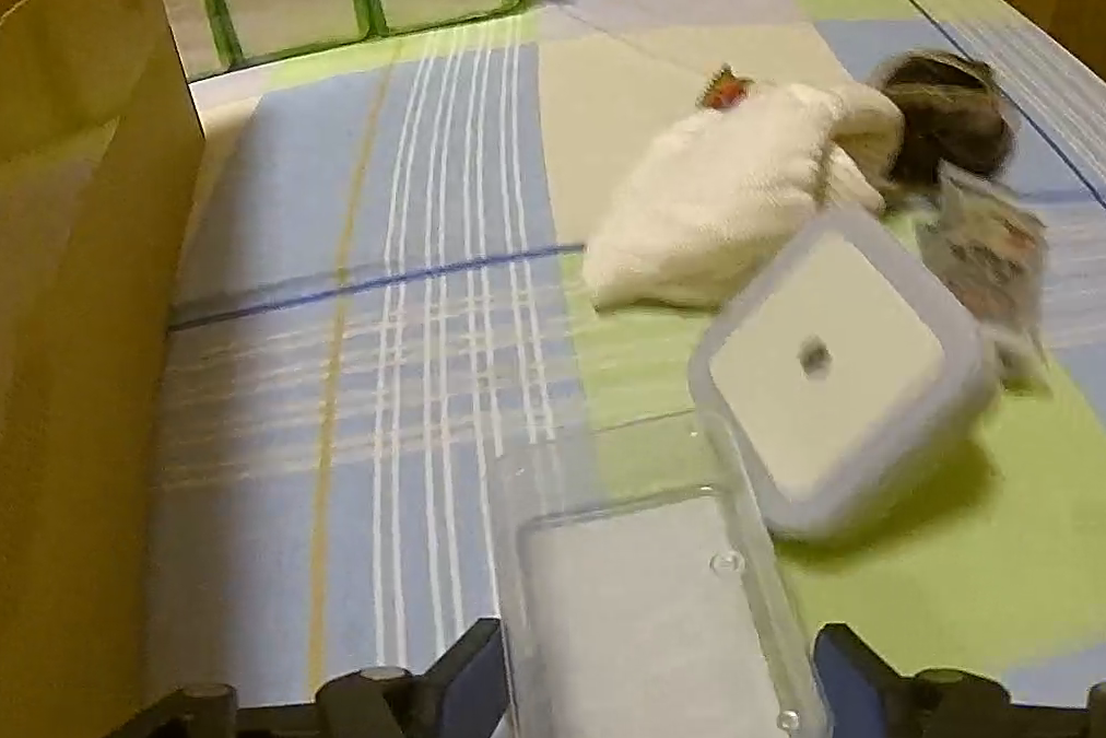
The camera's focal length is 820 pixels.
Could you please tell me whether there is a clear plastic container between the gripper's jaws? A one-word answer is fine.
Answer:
Yes
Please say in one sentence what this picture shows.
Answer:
The picture shows a gripper at a clear plastic container on a plaid-patterned surface, with a white cloth, a rounded square white object and a few other items nearby.
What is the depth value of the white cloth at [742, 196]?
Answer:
Roughly 22.0 centimeters.
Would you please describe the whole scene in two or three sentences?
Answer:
A gripper with dark jaws is at the bottom of the view, with a clear plastic container between them, above a surface covered in a blue, green and cream plaid pattern. Beyond it are a rounded, square white object with a small grey mark in the middle, a bunched white cloth, a dark brown object and a clear bag with something inside. A brownish-yellow panel runs along the left side, and part of a green-framed object shows at the top.
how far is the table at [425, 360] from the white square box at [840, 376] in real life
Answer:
Roughly 12.7 centimeters.
